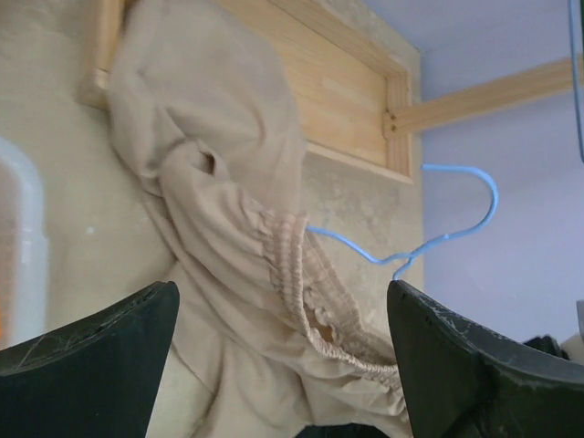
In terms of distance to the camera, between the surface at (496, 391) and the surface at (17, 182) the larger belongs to the surface at (17, 182).
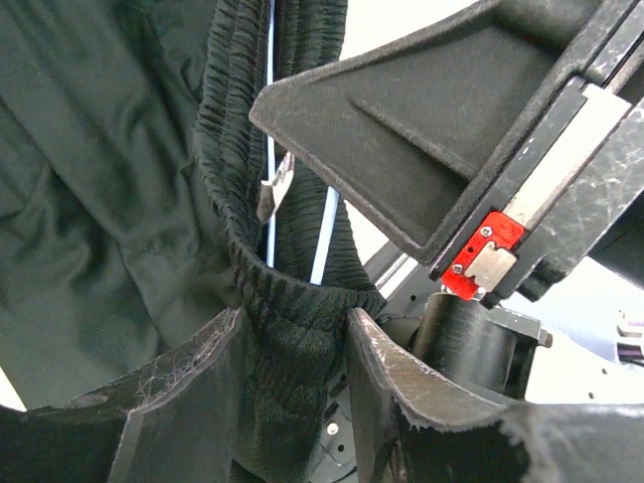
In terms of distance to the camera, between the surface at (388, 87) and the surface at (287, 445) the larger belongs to the surface at (287, 445).
